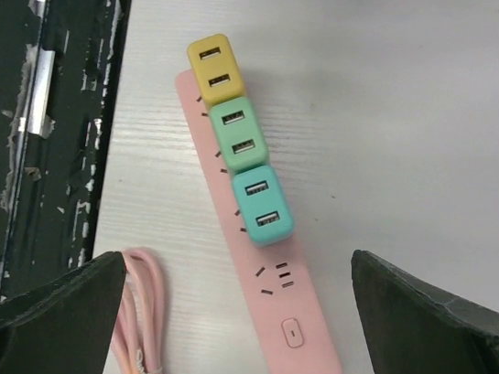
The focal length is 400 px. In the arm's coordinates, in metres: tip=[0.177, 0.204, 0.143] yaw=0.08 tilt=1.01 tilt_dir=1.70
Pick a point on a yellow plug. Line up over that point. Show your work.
Yellow plug: pixel (211, 54)
Going straight down, the gripper lands at: (249, 259)
Gap right in the picture ≈ -0.021 m
Gap up in the picture ≈ 0.119 m
Picture right, in the arm's axes = (cos(yaw), sin(yaw)) = (cos(0.08), sin(0.08)) = (0.997, 0.080)
Picture up, in the arm's axes = (-sin(yaw), cos(yaw)) = (-0.080, 0.997)
Move = gap right × picture right + gap up × picture up = -0.021 × (0.997, 0.080) + 0.119 × (-0.080, 0.997) = (-0.030, 0.117) m
Goal = tip + move = (0.177, 0.204) + (-0.030, 0.117) = (0.147, 0.321) m
Length of the move = √((-0.030)² + 0.117²) = 0.121 m
Lined up to begin with (within 0.02 m)? 0.121 ≥ 0.02, so no
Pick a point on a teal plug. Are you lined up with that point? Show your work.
Teal plug: pixel (265, 209)
Going straight down, the gripper lands at: (249, 259)
Gap right in the picture ≈ 0.011 m
Gap up in the picture ≈ 0.026 m
Picture right, in the arm's axes = (cos(yaw), sin(yaw)) = (cos(0.08), sin(0.08)) = (0.997, 0.080)
Picture up, in the arm's axes = (-sin(yaw), cos(yaw)) = (-0.080, 0.997)
Move = gap right × picture right + gap up × picture up = 0.011 × (0.997, 0.080) + 0.026 × (-0.080, 0.997) = (0.009, 0.027) m
Goal = tip + move = (0.177, 0.204) + (0.009, 0.027) = (0.186, 0.231) m
Length of the move = √(0.009² + 0.027²) = 0.028 m
Lined up (within 0.02 m)? 0.028 ≥ 0.02, so no
